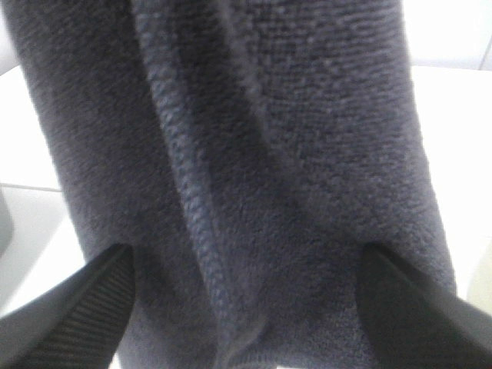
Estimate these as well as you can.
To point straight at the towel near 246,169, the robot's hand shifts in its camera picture up.
